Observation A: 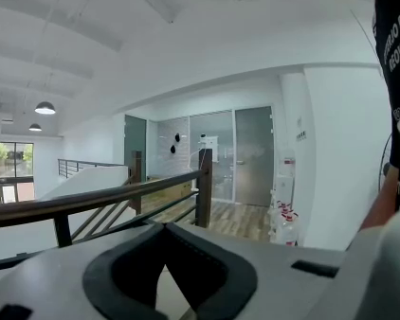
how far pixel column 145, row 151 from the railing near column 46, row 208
423 centimeters.

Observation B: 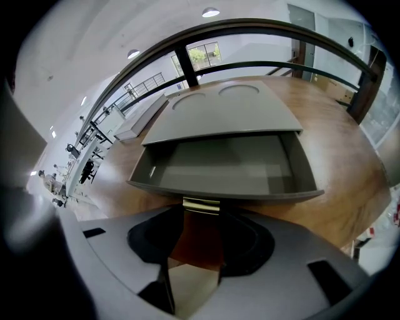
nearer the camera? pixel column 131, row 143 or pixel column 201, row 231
Pixel column 201, row 231.

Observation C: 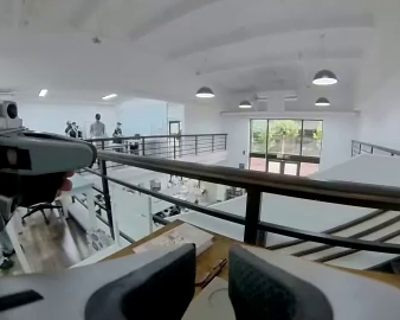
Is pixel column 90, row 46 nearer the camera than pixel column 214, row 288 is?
No.

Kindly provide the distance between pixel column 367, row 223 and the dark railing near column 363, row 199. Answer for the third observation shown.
179 centimeters.

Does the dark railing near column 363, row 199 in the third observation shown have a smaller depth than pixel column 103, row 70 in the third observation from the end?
Yes.

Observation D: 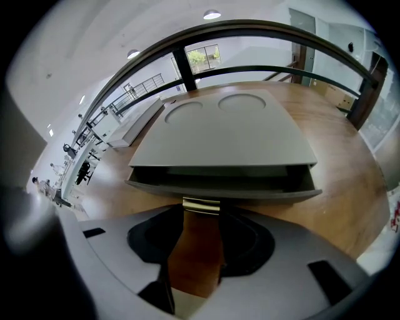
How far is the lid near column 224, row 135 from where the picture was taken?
10 centimeters.

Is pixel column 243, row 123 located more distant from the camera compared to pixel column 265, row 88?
No.

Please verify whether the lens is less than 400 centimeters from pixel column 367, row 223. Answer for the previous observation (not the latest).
Yes.

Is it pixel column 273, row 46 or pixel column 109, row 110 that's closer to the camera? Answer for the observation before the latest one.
Pixel column 273, row 46.

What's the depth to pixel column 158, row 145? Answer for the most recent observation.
13 centimeters.

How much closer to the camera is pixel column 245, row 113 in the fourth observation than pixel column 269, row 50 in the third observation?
435 centimeters.

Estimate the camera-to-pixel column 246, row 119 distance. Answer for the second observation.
10 centimeters.

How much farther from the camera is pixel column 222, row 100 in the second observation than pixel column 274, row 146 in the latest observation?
7 centimeters.

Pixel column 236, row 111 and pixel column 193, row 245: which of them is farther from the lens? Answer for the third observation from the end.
Pixel column 236, row 111.

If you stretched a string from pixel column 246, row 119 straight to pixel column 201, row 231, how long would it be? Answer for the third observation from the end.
15 centimeters.

